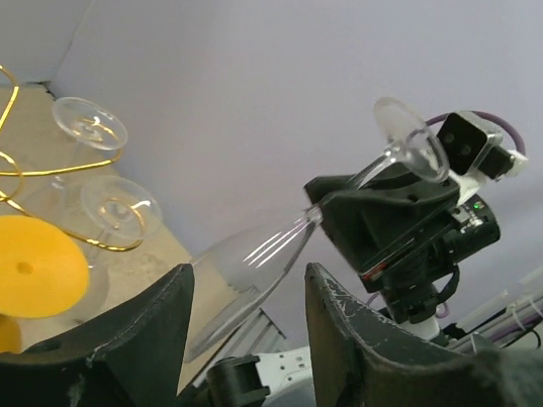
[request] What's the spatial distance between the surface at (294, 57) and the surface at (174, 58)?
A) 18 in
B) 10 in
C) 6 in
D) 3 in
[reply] B
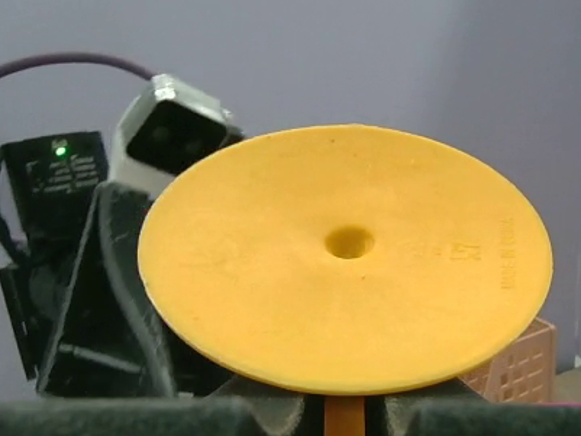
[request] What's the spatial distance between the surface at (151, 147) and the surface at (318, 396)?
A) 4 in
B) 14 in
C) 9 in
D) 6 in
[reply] C
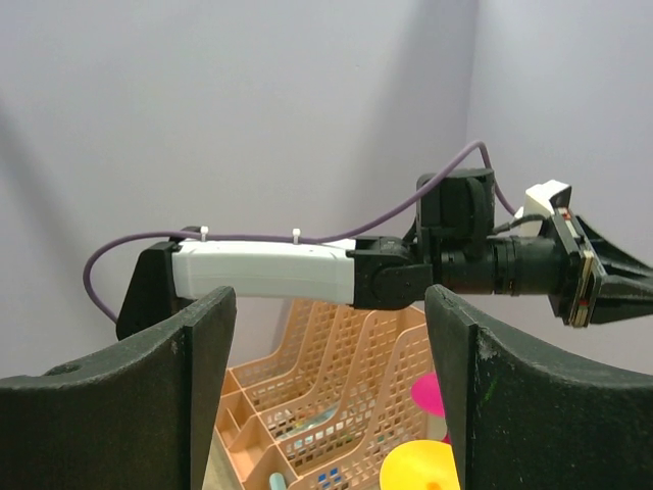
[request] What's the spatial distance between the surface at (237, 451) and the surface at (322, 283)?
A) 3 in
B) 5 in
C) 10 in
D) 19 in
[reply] D
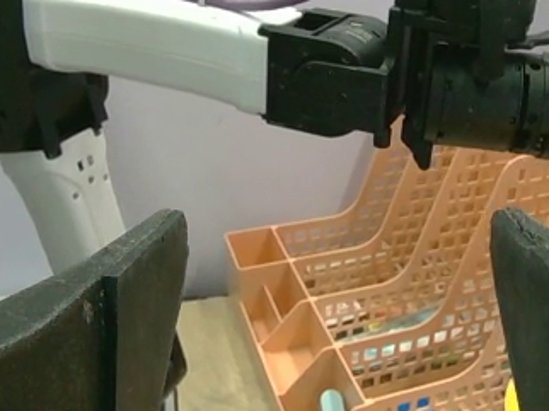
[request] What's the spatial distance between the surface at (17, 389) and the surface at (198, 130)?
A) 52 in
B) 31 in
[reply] B
